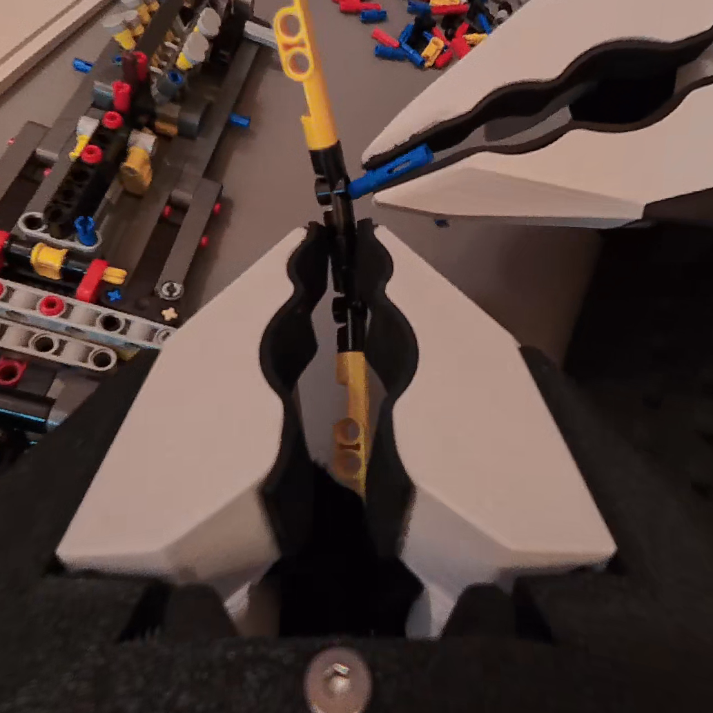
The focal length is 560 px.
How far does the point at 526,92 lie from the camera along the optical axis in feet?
0.433

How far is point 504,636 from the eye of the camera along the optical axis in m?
0.060

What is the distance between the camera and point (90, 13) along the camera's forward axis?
227 mm

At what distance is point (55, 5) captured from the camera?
22.1 centimetres

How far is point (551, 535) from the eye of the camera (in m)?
0.070

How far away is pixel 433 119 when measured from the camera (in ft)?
0.431

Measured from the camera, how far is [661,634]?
0.201 ft

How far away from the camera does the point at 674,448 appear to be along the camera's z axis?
20.1cm

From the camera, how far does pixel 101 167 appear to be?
16.6cm
